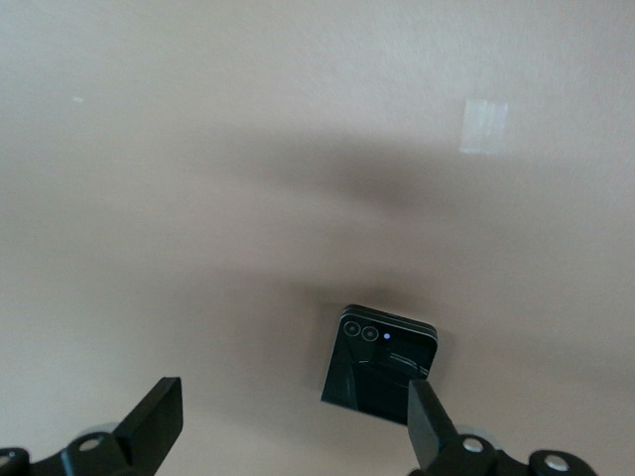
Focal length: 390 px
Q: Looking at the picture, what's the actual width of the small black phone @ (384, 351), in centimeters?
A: The physical width of the small black phone @ (384, 351) comes out to 7.0 centimeters.
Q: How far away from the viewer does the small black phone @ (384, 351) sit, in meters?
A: The small black phone @ (384, 351) sits 0.276 meters from the camera.
